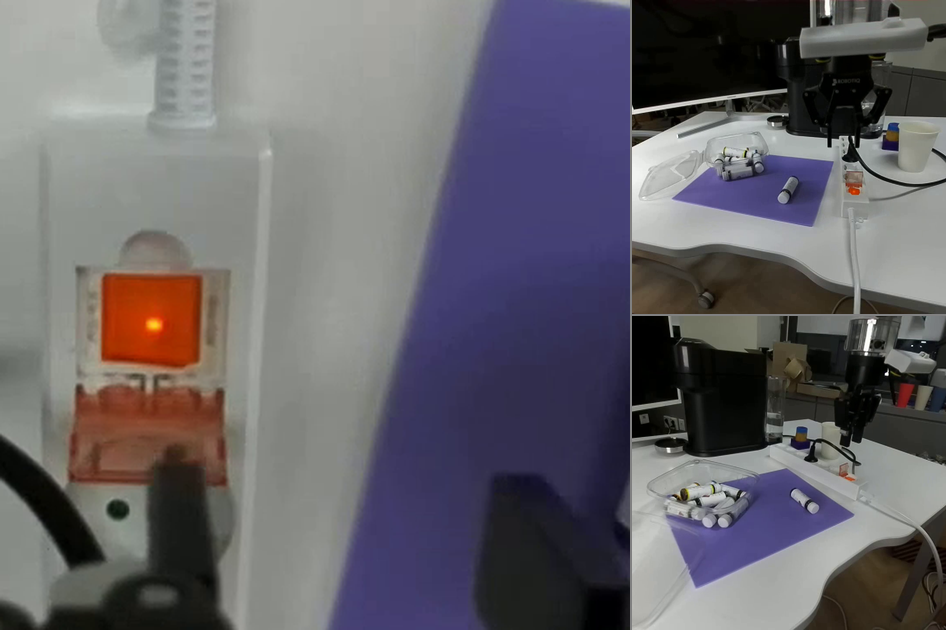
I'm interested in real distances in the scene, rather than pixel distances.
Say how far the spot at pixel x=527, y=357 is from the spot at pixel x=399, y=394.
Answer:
around 3.3 cm
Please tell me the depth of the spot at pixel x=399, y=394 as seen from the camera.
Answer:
around 31.3 cm
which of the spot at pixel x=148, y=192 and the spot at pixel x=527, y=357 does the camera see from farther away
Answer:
the spot at pixel x=527, y=357
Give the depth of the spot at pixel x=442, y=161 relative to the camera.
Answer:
around 29.9 cm
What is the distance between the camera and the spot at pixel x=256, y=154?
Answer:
around 25.3 cm
